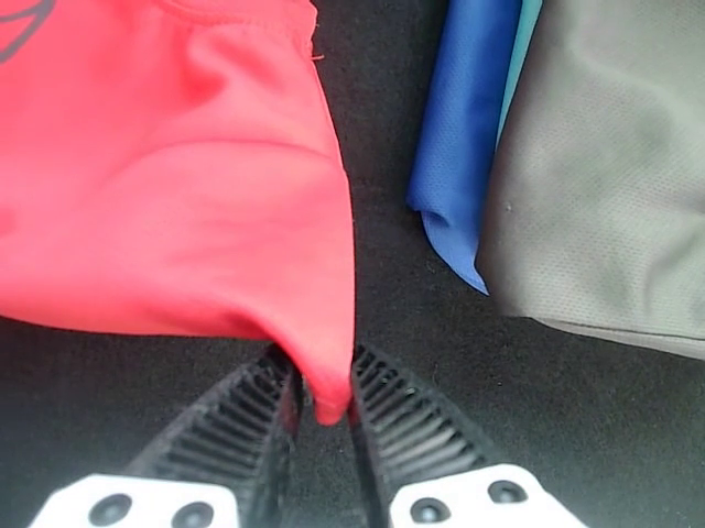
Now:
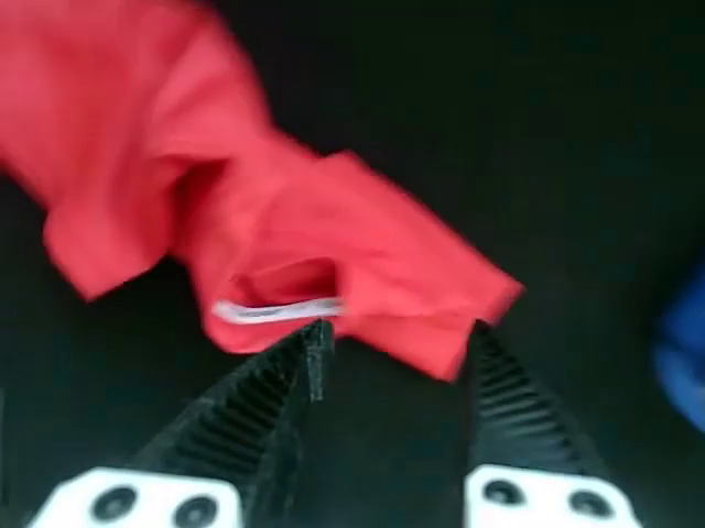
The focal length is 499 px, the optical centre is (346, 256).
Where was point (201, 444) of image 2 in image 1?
on the gripper
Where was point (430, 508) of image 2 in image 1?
out of view
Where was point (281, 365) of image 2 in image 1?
on the gripper
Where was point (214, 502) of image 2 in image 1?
on the gripper
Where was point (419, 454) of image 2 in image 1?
hidden
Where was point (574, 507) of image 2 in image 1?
on the gripper
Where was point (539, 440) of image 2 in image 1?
on the gripper
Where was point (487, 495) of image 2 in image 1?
on the gripper
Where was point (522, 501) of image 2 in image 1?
on the gripper
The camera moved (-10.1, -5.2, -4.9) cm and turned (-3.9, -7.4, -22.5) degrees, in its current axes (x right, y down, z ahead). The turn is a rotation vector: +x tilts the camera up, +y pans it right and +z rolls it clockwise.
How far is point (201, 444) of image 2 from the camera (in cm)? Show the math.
In image 1: it moves with the camera, so can't triangulate
Estimated depth: about 8.8 cm
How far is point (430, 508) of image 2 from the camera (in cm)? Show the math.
In image 1: out of view, so can't triangulate
Estimated depth: about 26.1 cm
